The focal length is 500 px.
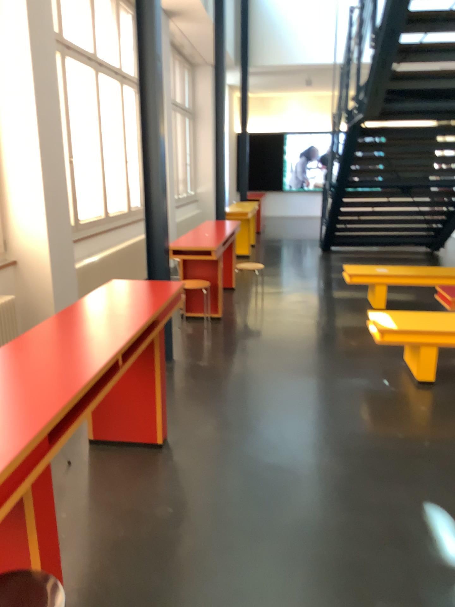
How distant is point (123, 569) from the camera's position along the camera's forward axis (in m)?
2.07

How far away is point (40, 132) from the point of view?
12.4 ft

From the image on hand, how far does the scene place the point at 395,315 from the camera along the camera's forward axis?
4.17 m

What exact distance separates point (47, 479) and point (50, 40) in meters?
3.46

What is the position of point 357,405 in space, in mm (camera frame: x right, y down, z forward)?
(927, 767, 3521)

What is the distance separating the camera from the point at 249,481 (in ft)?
8.73

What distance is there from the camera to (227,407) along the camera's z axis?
11.5ft

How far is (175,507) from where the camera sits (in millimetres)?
2453

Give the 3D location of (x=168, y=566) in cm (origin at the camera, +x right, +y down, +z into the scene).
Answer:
(-24, 112, 208)

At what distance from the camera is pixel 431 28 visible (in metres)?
4.04

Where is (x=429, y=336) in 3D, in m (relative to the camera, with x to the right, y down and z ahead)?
(1.52, 0.30, 3.76)

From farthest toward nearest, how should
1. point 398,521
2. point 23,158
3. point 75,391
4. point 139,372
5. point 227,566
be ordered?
point 23,158, point 139,372, point 398,521, point 227,566, point 75,391

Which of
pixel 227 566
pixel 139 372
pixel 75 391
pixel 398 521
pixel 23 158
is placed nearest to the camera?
pixel 75 391

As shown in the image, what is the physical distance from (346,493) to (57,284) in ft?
9.14

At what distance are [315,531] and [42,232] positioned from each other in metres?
2.93

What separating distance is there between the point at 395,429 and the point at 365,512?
0.89 meters

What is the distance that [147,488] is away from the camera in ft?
8.55

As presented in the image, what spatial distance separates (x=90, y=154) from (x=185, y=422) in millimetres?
2791

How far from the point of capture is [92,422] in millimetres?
2955

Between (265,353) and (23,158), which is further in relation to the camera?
(265,353)

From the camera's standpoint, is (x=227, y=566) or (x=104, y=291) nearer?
(x=227, y=566)

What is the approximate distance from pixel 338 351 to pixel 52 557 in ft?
11.1

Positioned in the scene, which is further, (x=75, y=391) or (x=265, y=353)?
(x=265, y=353)
